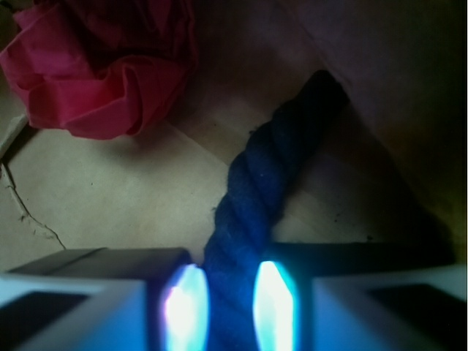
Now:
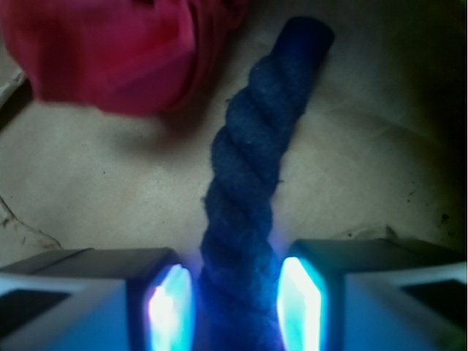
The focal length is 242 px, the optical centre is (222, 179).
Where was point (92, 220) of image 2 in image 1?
[81, 220]
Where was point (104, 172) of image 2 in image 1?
[91, 184]
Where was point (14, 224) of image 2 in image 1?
[28, 219]
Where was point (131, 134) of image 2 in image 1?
[113, 154]
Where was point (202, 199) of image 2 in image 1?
moved
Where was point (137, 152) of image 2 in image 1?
[115, 169]
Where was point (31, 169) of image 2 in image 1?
[42, 178]
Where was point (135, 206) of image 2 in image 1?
[112, 211]
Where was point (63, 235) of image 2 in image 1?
[61, 230]
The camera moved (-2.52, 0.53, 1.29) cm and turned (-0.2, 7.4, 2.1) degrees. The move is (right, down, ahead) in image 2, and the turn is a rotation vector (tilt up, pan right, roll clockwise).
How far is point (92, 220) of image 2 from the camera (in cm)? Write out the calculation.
In image 1: (81, 220)
Lens distortion: small
With the camera's turn undone = (81, 220) rotated by (0.2, -7.4, -2.1) degrees = (37, 229)
Parallax in x = 37 − 92 = -55 px
Pixels from centre = 37 − 222 = -185 px
Depth = (focal length × move right − pixels from centre × move ahead) / parallax = (242 × (-2.52) − (-185) × 1.29) / (-55) = (-609.84 − (-238.65)) / (-55) = -371.19 / (-55) = 6.7 cm
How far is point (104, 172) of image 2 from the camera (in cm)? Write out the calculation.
In image 1: (91, 184)
Lens distortion: small
With the camera's turn undone = (91, 184) rotated by (0.2, -7.4, -2.1) degrees = (48, 189)
Parallax in x = 48 − 104 = -56 px
Pixels from centre = 48 − 222 = -174 px
Depth = (focal length × move right − pixels from centre × move ahead) / parallax = (242 × (-2.52) − (-174) × 1.29) / (-56) = (-609.84 − (-224.46)) / (-56) = -385.38 / (-56) = 6.9 cm
